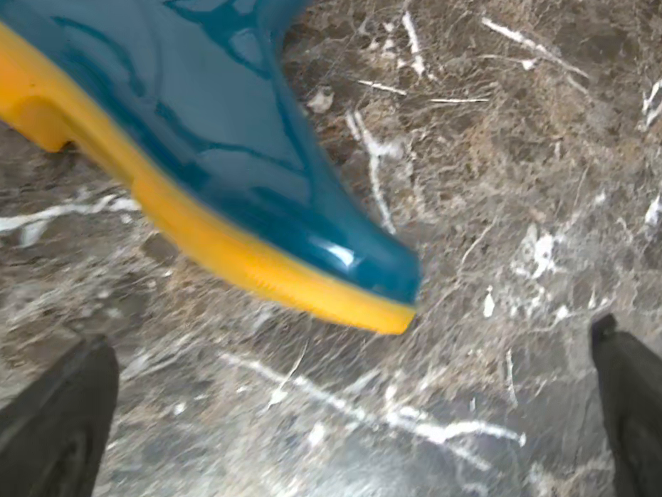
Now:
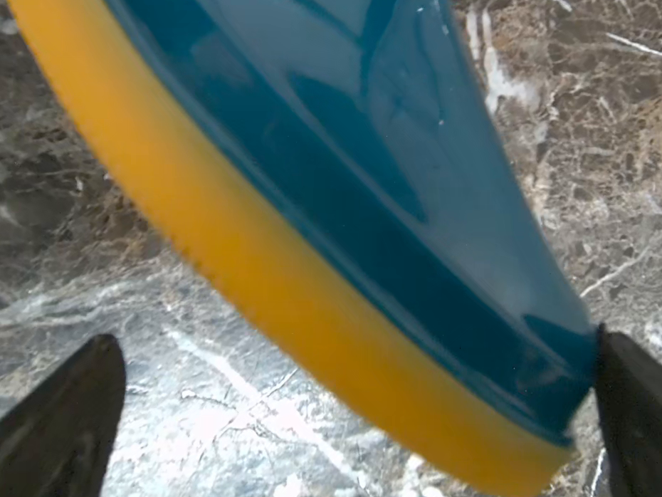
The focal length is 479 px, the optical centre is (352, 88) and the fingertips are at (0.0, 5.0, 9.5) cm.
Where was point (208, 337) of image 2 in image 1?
[245, 351]
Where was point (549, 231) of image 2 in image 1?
[431, 225]
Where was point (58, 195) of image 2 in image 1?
[141, 294]
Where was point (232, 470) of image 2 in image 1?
[280, 429]
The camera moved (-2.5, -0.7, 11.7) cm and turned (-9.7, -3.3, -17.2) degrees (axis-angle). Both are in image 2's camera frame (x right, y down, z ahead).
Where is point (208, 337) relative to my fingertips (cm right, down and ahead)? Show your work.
Same point in image 1: (245, 351)
Lens distortion: small
Without the rotation = (245, 351) rotated by (9.7, 3.3, 17.2) degrees = (224, 217)
Parallax in y = 217 − 337 = -120 px
Pixels from centre = 217 − 88 = 129 px
Depth = (focal length × move down − pixels from centre × move ahead) ÷ parallax = (479 × (-0.7) − 129 × 11.7) ÷ (-120) = (-335.3 − 1509.3) ÷ (-120) = -1844.6 ÷ (-120) = 15.4 cm
Right of the camera ≈ -4.6 cm
Down from the camera ≈ 7.5 cm
From the fingertips = (right, down, depth) − fingertips = (-4.6, 7.5, 15.4) − (0.0, 5.0, 9.5) = (-4.6, 2.5, 5.9) cm
Would closing now pinch that exact spot? no
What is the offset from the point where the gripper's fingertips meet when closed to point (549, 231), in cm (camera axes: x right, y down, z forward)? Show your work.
Same point in image 1: (431, 225)
Lens distortion: small
Without the rotation = (431, 225) rotated by (9.7, 3.3, 17.2) degrees = (425, 163)
Parallax in x = 425 − 549 = -124 px
Pixels from centre = 425 − 352 = 73 px
Depth = (focal length × move right − pixels from centre × move ahead) ÷ parallax = (479 × (-2.5) − 73 × 11.7) ÷ (-124) = (-1197.5 − 854.1) ÷ (-124) = -2051.6 ÷ (-124) = 16.5 cm
Right of the camera ≈ 6.8 cm
Down from the camera ≈ 4.6 cm
From the fingertips = (right, down, depth) − fingertips = (6.8, 4.6, 16.5) − (0.0, 5.0, 9.5) = (6.8, -0.4, 7.0) cm
Would closing now pinch that exact spot? no
